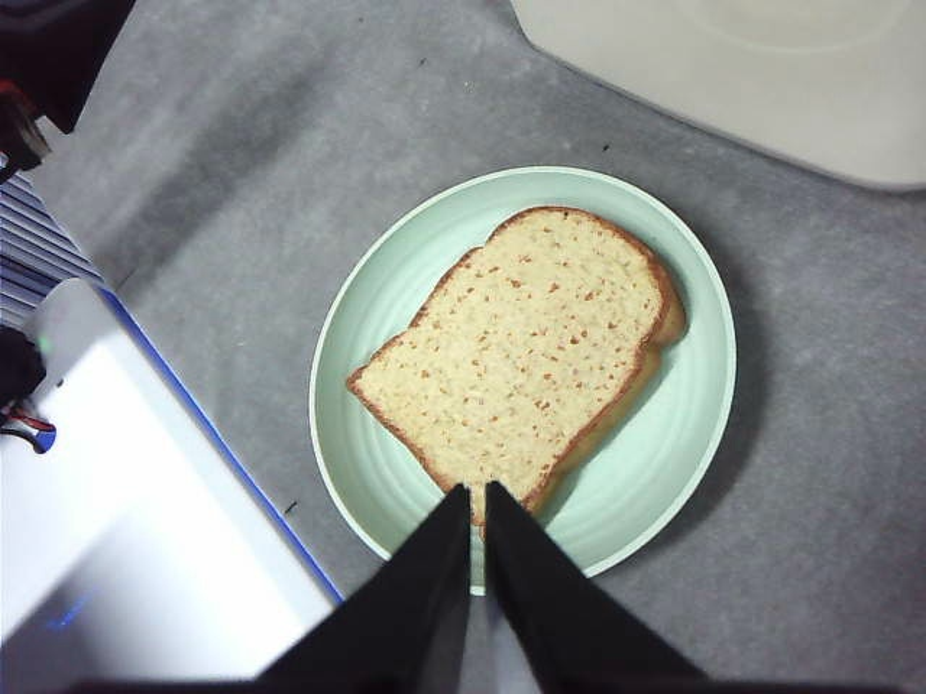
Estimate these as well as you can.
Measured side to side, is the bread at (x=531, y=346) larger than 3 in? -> yes
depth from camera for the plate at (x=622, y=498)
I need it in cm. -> 27.5 cm
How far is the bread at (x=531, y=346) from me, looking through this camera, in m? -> 0.293 m
